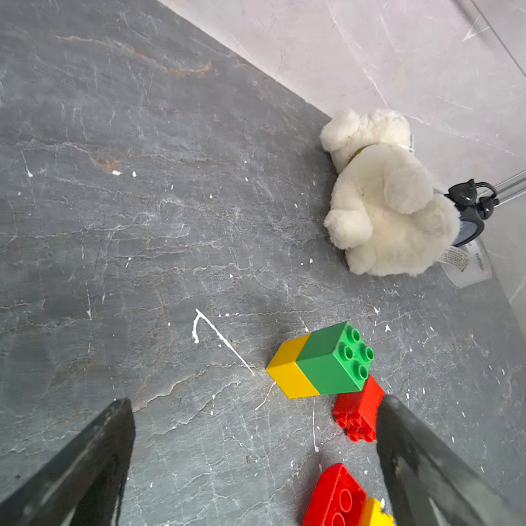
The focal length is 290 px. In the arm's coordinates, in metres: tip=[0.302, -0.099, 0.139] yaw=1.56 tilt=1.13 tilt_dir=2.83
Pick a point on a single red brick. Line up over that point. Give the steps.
Single red brick: pixel (359, 412)
Going straight down, the gripper lands at: (145, 436)
Error right in the picture ≈ 0.168 m
Error up in the picture ≈ 0.020 m
Picture right, in the arm's axes = (cos(yaw), sin(yaw)) = (cos(1.56), sin(1.56)) = (0.011, 1.000)
Picture up, in the arm's axes = (-sin(yaw), cos(yaw)) = (-1.000, 0.011)
Move = error right × picture right + error up × picture up = 0.168 × (0.011, 1.000) + 0.020 × (-1.000, 0.011) = (-0.018, 0.168) m
Goal = tip + move = (0.302, -0.099) + (-0.018, 0.168) = (0.284, 0.069) m
Length of the move = √((-0.018)² + 0.168²) = 0.169 m
Lined up before the move (within 0.02 m)? 0.169 ≥ 0.02, so no
